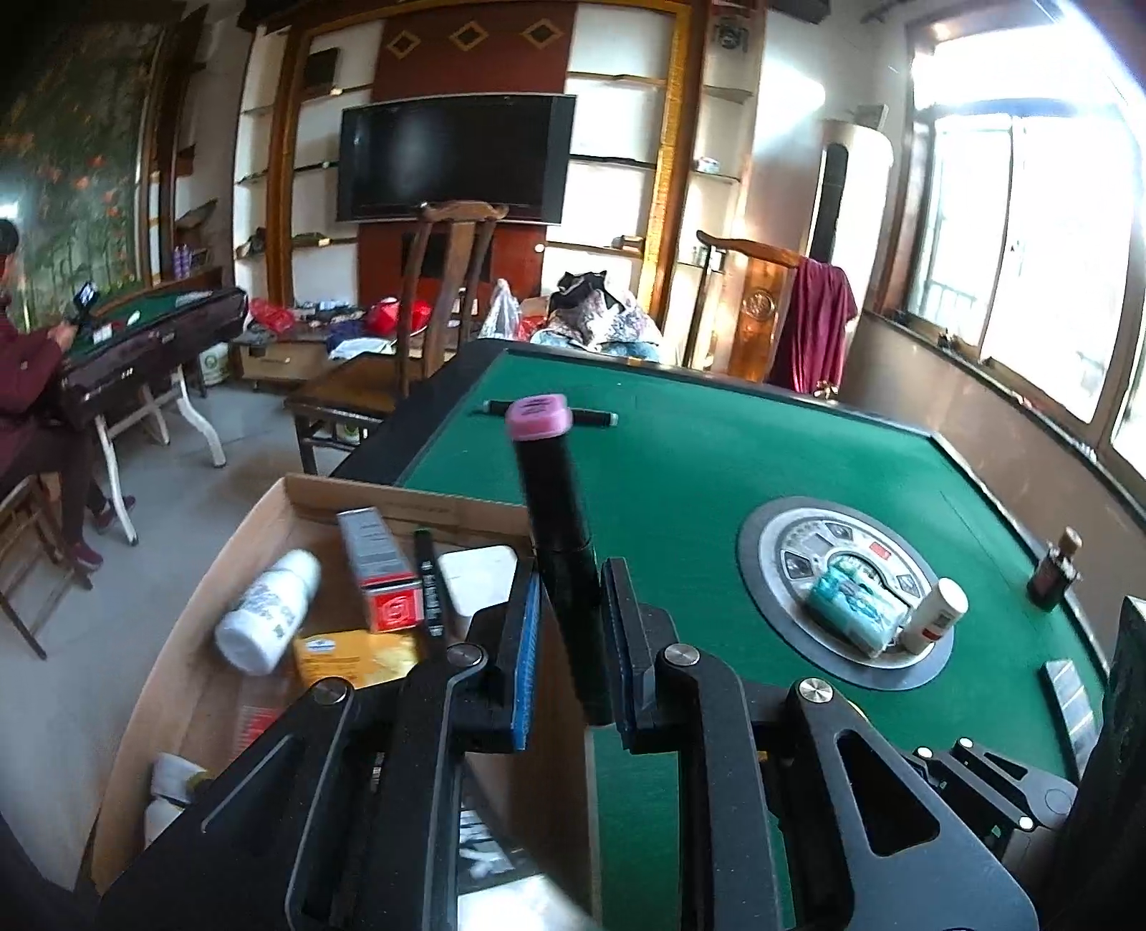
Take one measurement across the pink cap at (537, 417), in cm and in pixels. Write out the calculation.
Physical size: about 1.4 cm
Opposite edges: (506, 421), (571, 413)
Apparent size = sqrt((571 - 506)^2 + (421 - 413)^2) = 65 px
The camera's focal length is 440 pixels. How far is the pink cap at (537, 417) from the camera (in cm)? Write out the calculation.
Distance from the camera = focal length * physical size / apparent size = 440 * 1.4 / 65 = 9.5 cm
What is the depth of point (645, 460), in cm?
43.7
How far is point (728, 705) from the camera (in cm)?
6.4
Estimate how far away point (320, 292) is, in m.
2.24
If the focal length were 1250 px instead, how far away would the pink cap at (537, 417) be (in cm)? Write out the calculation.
Distance from the camera = focal length * physical size / apparent size = 1250 * 1.4 / 65 = 26.9 cm
